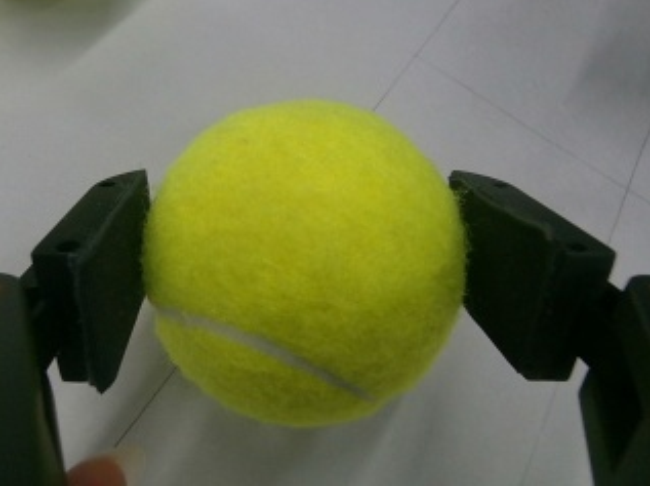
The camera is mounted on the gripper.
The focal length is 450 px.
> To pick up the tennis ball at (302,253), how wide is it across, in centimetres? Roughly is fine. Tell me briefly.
The tennis ball at (302,253) measures 7 centimetres across.
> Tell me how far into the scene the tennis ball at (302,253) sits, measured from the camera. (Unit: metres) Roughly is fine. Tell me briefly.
The depth of the tennis ball at (302,253) is 0.08 metres.
